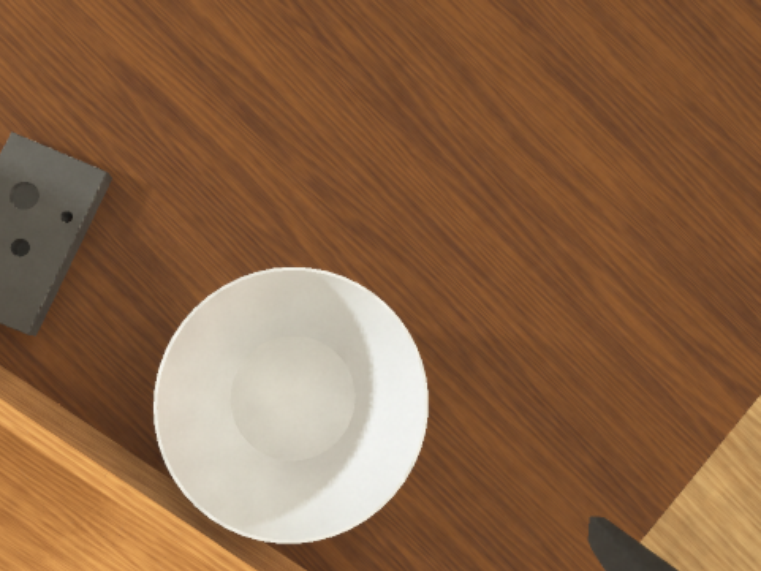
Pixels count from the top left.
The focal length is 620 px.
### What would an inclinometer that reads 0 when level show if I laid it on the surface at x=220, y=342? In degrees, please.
Approximately 59°

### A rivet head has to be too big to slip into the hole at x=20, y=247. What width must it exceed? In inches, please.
Approximately 0.4 inches

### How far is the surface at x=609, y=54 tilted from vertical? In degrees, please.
Approximately 90°

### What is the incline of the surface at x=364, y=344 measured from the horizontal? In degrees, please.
Approximately 59°

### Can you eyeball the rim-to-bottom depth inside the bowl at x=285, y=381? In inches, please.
Approximately 1.9 inches

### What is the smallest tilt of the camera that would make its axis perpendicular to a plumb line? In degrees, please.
Approximately 79°

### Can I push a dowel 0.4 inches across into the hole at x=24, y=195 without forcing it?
Yes

